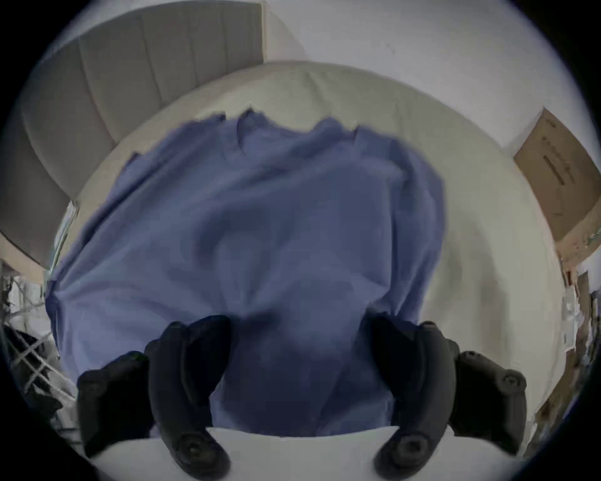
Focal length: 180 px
1. Camera-to-surface at (418, 143) range?
Approx. 0.172 m
2. How far away does the surface at (305, 124) sit from the point where this was shot?
Approx. 0.165 m
3. What's the length of the vector from the surface at (446, 156) to the surface at (442, 162)?
Approx. 0.029 m
4. Measure how far the surface at (305, 124) and the surface at (418, 143) are from each other.
Approx. 0.145 m
